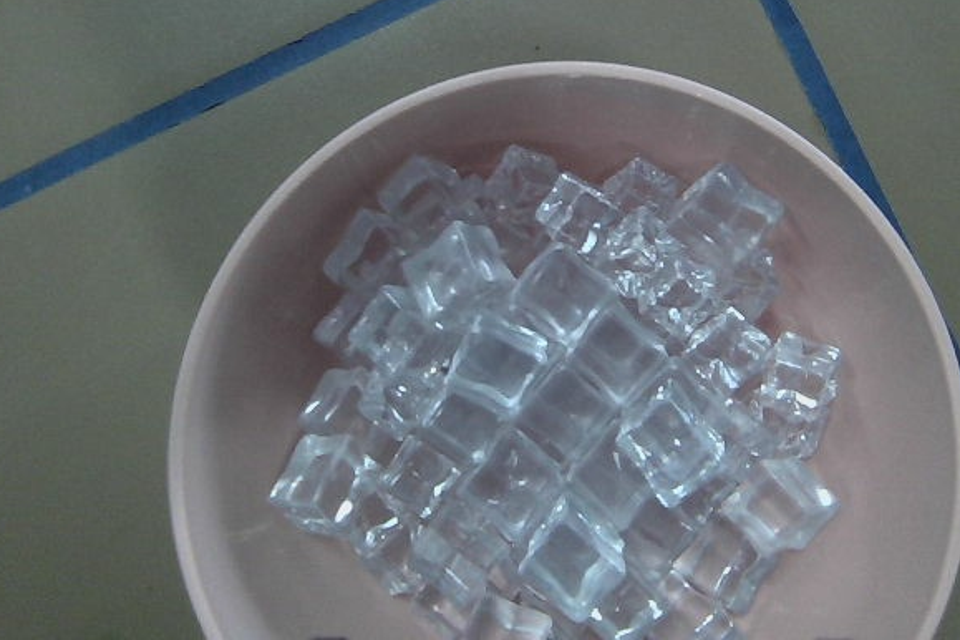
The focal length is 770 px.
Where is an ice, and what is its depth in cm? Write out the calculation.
Location: (780, 506)
Opposite edges: (748, 536), (812, 472)
Apparent size = √((812 - 748)² + (536 - 472)²) = 91 px
True size ≈ 2.8 cm
Depth = focal length × true size / apparent size = 770 × 2.8 / 91 = 23.7 cm
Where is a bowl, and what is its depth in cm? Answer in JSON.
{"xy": [876, 577], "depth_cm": 21.3}
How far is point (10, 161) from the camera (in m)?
0.30
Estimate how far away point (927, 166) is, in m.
0.29
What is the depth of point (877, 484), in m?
0.22
